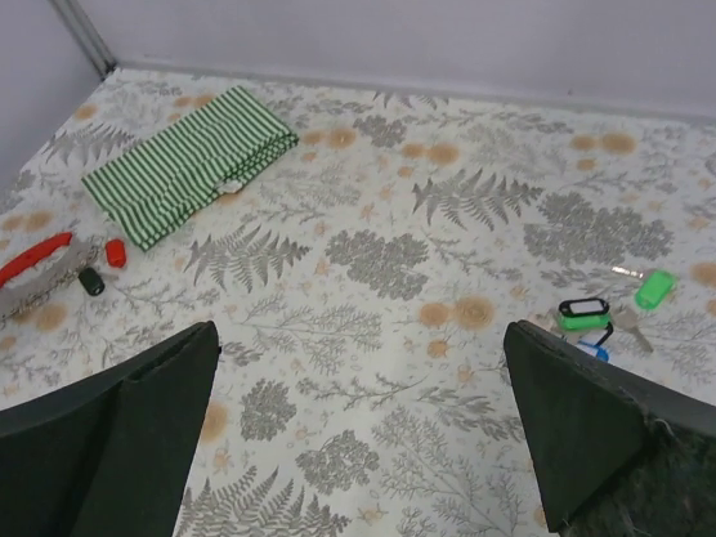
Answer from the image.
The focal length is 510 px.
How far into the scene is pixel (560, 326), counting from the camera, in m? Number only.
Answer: 0.493
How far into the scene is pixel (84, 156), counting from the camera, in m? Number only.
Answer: 0.779
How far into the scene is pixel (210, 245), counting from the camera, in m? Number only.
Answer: 0.631
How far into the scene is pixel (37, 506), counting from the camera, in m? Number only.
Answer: 0.069
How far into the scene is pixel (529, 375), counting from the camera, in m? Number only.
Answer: 0.131
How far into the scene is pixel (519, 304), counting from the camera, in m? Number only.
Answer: 0.518
